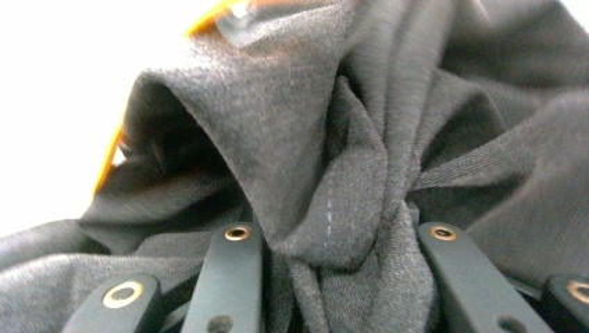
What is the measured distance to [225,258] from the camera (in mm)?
65

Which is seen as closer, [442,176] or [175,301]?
[175,301]

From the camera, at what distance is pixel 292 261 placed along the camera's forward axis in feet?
0.222

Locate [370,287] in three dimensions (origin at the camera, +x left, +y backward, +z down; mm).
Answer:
(-16, -65, 26)

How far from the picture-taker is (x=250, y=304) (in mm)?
54

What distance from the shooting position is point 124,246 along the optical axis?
96mm

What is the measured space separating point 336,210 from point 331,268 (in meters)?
0.013

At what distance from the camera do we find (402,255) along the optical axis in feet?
0.209

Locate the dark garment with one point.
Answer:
(334, 181)

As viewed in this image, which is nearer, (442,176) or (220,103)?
(220,103)

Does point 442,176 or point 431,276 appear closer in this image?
point 431,276

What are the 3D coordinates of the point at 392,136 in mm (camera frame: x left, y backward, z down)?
(-25, -77, -8)

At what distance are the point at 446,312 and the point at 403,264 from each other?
0.037 ft

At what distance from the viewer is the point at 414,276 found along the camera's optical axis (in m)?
0.060

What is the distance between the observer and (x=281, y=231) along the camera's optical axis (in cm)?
7.3

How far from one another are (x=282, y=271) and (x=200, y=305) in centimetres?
2.1

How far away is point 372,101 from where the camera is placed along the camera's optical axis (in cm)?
7.7
